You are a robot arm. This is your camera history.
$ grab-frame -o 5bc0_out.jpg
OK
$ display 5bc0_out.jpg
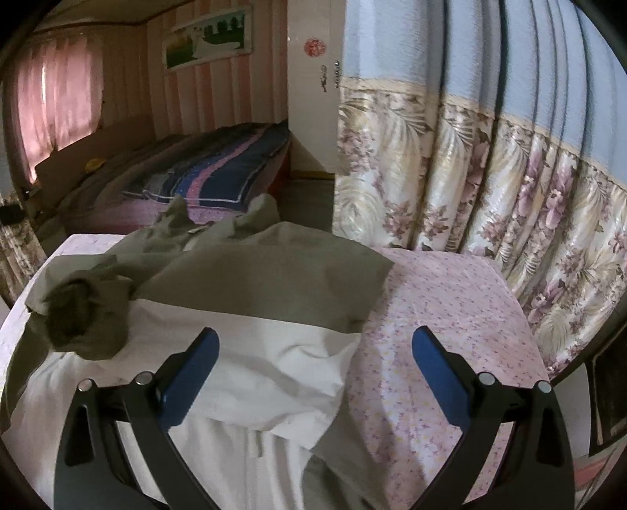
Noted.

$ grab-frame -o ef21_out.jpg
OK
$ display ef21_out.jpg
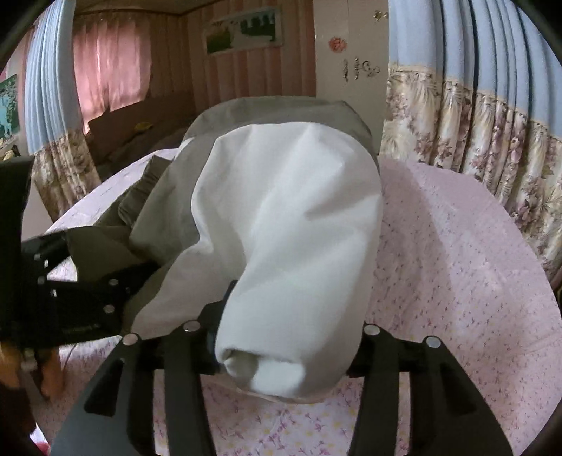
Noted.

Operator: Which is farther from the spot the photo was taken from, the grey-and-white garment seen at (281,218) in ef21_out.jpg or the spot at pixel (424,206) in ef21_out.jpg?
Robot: the spot at pixel (424,206) in ef21_out.jpg
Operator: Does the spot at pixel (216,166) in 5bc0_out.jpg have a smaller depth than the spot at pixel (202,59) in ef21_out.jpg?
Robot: yes
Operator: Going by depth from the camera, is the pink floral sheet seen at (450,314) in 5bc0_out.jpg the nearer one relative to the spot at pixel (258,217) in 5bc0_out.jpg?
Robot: yes
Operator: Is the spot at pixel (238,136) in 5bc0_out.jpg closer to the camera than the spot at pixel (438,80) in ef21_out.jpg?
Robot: no
